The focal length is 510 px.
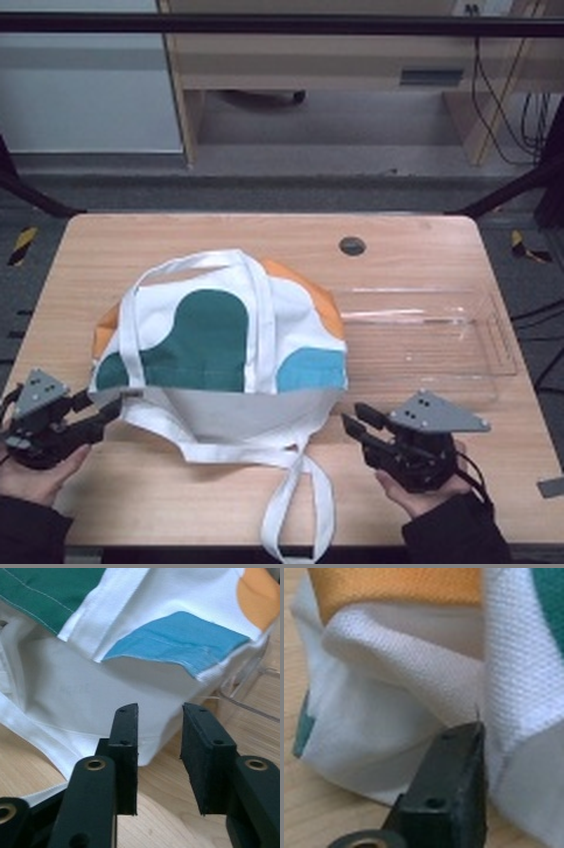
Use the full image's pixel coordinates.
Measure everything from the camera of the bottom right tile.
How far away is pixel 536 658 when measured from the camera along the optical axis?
0.270 feet

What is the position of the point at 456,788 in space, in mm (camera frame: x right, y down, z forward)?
(5, 12, 79)

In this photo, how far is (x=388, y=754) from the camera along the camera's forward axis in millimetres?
173

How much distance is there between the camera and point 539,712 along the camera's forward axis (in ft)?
0.28

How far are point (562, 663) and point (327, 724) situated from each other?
107mm

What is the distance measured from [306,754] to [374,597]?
7.4 centimetres

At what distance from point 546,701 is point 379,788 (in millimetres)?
111

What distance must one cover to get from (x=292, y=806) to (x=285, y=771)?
16 mm

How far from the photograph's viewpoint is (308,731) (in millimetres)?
178

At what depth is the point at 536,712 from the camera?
84 millimetres

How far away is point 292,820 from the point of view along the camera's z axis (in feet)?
0.62

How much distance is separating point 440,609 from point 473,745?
45 millimetres

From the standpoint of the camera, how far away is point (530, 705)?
0.08 m

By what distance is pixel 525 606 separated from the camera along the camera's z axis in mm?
83

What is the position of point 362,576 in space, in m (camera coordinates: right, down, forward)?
(-0.014, -0.031, 0.127)

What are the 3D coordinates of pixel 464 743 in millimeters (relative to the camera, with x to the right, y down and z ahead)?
(8, 7, 95)

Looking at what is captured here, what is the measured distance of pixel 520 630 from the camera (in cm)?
8.3
